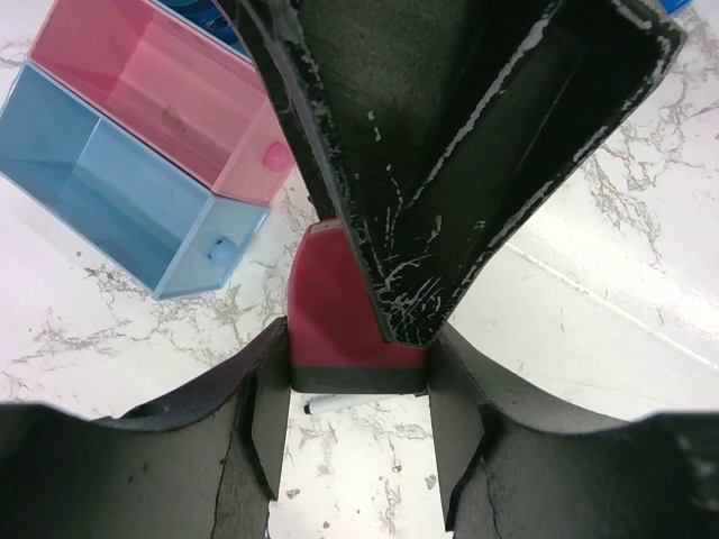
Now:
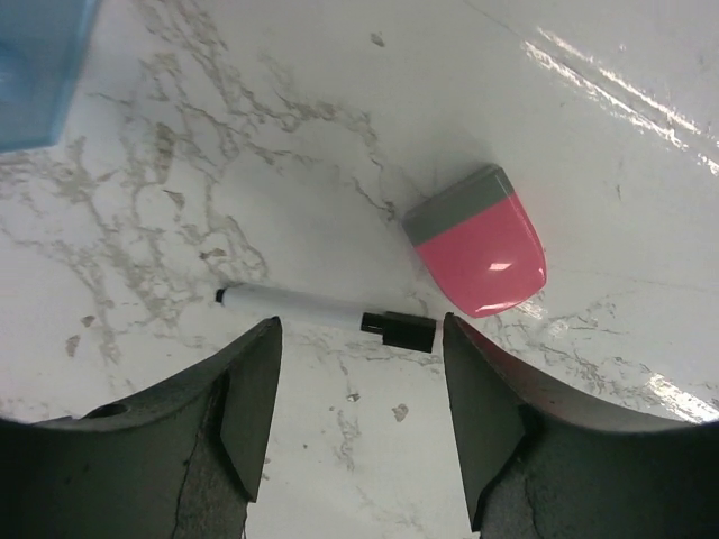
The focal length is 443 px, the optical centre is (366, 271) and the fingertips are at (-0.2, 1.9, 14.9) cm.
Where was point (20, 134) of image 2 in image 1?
[202, 283]
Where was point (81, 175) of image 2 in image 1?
[233, 307]
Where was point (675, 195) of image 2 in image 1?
[595, 331]
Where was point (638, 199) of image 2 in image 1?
[574, 333]
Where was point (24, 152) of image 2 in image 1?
[200, 292]
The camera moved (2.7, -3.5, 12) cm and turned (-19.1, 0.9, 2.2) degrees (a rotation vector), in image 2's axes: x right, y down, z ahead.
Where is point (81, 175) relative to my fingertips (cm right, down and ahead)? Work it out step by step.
Match in image 1: (233, 307)
Lens distortion: small
Corrected for the turn = (233, 307) rotated by (19.1, -0.9, -2.2) degrees = (220, 162)
Parallax in x = 220 − 81 = 139 px
Pixels from centre = 220 − 366 = -146 px
Depth = (focal length × move right − pixels from centre × move ahead) ÷ parallax = (443 × 2.7 − (-146) × 12) ÷ 139 = (1196.1 − (-1752)) ÷ 139 = 2948.1 ÷ 139 = 21.2 cm
Right of the camera ≈ -13.8 cm
Down from the camera ≈ -4.6 cm
From the fingertips = (right, down, depth) − fingertips = (-13.8, -4.6, 21.2) − (-0.2, 1.9, 14.9) = (-13.6, -6.5, 6.3) cm
Between the fingers? no
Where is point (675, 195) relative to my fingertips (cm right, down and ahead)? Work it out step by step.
Match in image 1: (595, 331)
Lens distortion: small
Corrected for the turn = (595, 331) rotated by (19.1, -0.9, -2.2) degrees = (589, 173)
Parallax in x = 589 − 675 = -86 px
Pixels from centre = 589 − 366 = 223 px
Depth = (focal length × move right − pixels from centre × move ahead) ÷ parallax = (443 × 2.7 − 223 × 12) ÷ (-86) = (1196.1 − 2676) ÷ (-86) = -1479.9 ÷ (-86) = 17.2 cm
Right of the camera ≈ 12.2 cm
Down from the camera ≈ -3.0 cm
From the fingertips = (right, down, depth) − fingertips = (12.2, -3.0, 17.2) − (-0.2, 1.9, 14.9) = (12.4, -4.9, 2.3) cm
Between the fingers? no
